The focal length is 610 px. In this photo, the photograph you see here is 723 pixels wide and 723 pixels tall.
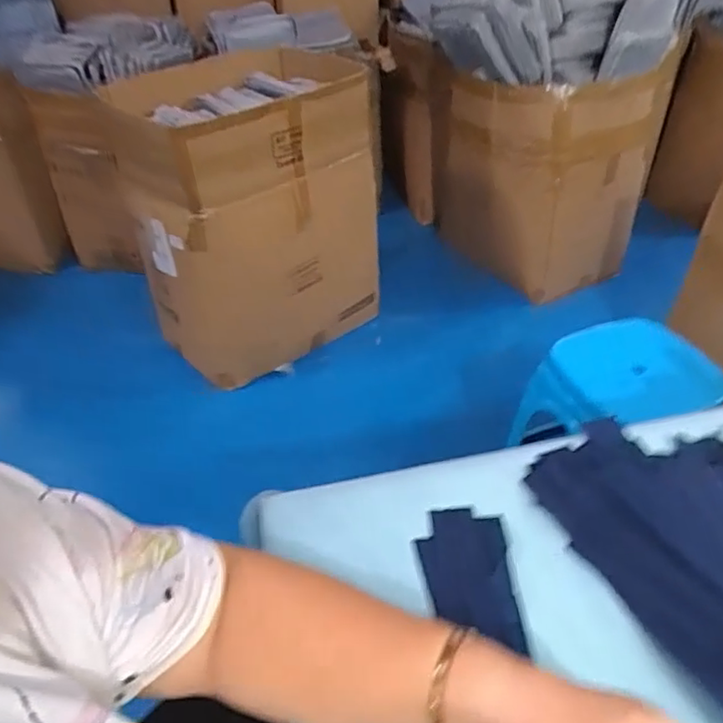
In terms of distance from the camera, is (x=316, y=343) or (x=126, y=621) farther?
(x=316, y=343)

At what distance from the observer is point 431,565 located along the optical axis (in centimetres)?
50.9

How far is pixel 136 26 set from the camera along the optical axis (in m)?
2.038

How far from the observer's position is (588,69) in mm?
1779

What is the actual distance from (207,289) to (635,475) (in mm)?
1215

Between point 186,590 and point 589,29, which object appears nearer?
point 186,590

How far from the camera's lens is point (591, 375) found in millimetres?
1178

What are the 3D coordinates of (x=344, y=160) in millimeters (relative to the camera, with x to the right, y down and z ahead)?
(-42, -503, 1536)

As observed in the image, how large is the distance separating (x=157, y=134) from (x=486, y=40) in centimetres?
91.3

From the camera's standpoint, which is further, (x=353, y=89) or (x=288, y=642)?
(x=353, y=89)

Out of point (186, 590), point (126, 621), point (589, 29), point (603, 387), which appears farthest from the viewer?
point (589, 29)

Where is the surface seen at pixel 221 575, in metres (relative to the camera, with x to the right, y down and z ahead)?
(-0.088, 0.135, 0.385)

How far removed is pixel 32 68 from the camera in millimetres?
1744

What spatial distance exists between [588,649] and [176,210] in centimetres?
125.4

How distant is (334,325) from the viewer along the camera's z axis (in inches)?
73.17

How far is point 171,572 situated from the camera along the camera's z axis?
0.356m

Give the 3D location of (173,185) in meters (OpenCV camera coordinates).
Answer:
(-0.417, -0.391, 1.360)

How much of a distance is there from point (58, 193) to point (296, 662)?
2106 mm

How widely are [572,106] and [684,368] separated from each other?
926 mm

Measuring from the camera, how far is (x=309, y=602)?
1.254ft

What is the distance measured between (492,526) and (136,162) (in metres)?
1.245

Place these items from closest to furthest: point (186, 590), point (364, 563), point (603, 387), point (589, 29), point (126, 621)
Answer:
point (126, 621)
point (186, 590)
point (364, 563)
point (603, 387)
point (589, 29)

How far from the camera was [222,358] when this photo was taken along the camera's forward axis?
168.9 cm
